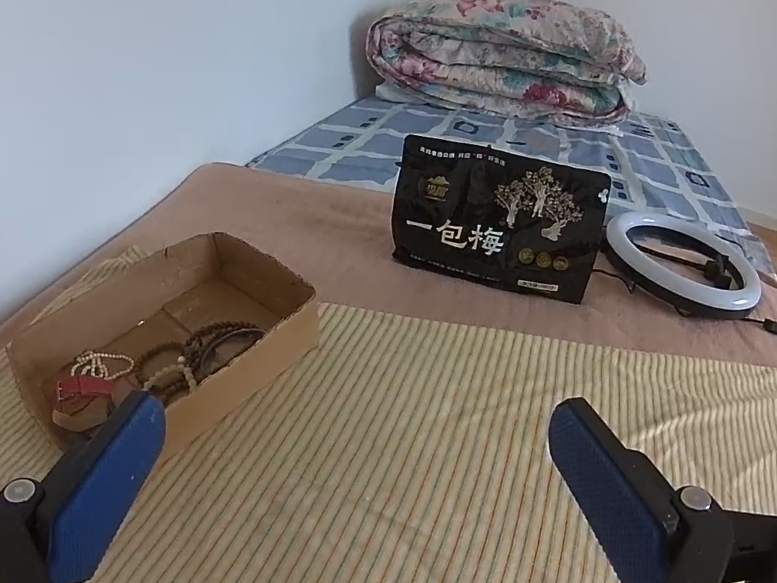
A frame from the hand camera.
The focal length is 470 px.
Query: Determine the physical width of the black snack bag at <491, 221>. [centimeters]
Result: 15.0 cm.
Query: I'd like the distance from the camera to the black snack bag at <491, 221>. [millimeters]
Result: 495 mm.
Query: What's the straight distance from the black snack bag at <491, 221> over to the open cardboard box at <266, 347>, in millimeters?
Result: 280 mm.
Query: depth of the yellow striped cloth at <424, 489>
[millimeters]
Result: 308 mm.
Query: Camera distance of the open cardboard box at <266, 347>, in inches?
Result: 14.4 in.
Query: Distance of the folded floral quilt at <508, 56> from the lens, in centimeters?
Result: 106.9 cm.
